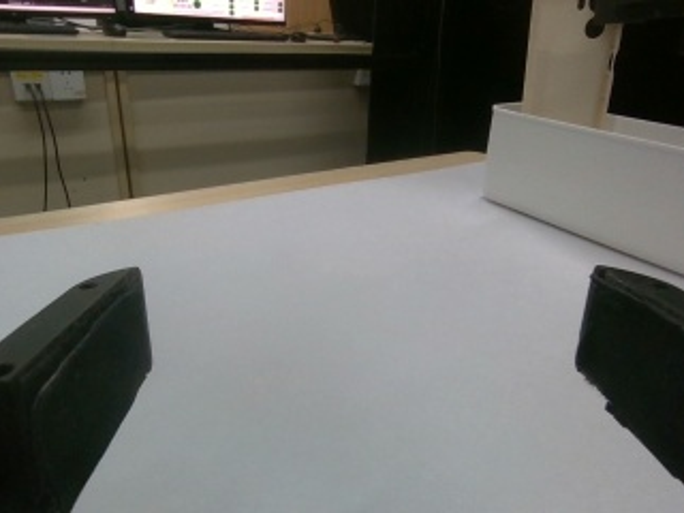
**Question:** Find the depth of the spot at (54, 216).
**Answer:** 42.6 cm

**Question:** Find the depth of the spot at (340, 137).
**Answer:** 188.1 cm

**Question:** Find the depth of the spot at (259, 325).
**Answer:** 27.5 cm

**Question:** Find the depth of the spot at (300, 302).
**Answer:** 30.3 cm

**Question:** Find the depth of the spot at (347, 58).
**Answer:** 132.0 cm

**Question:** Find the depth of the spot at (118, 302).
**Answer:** 8.0 cm

